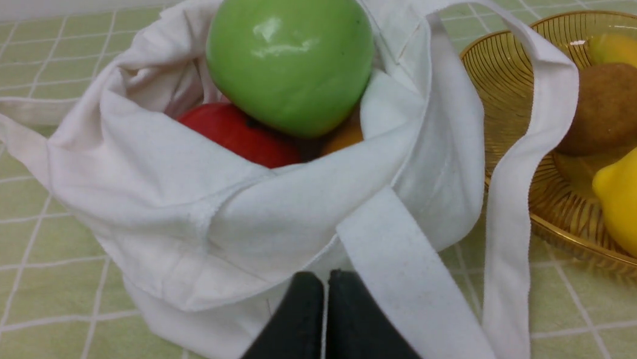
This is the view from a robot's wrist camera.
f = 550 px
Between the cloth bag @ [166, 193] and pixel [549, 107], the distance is 197 millimeters.
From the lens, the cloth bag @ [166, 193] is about 213 millimeters away.
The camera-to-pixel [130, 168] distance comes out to 232 millimeters.
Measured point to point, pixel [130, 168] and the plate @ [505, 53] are 279 millimeters apart.
